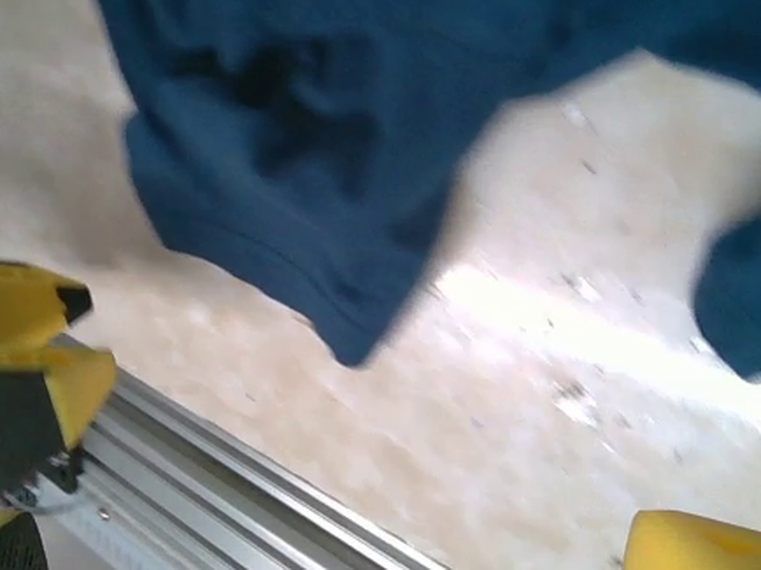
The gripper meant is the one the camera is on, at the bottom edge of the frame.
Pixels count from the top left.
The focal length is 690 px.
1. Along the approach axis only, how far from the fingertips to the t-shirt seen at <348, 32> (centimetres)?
17.3 centimetres.
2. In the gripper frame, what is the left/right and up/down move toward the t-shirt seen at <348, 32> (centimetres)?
0.6 centimetres right, 4.8 centimetres up.
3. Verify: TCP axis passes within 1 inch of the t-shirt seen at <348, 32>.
Nope.
